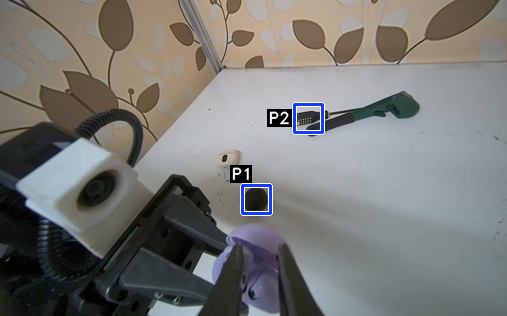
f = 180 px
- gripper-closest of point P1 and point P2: point P1
